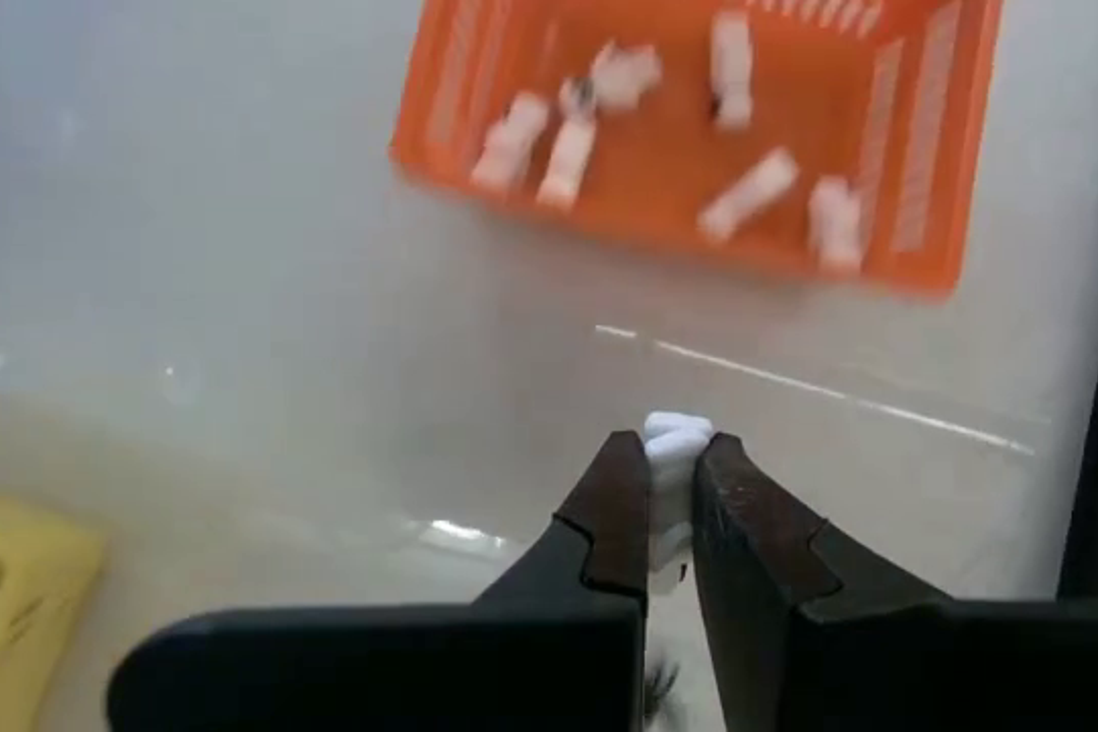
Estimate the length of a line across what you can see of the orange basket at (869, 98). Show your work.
Physical size ~ 15.3 cm
Edge pixels: (409, 74), (977, 148)
Size in pixels = sqrt((977 - 409)**2 + (148 - 74)**2) = 573 px
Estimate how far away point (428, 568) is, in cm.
21.2
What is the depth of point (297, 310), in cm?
21.2
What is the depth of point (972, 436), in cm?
23.6
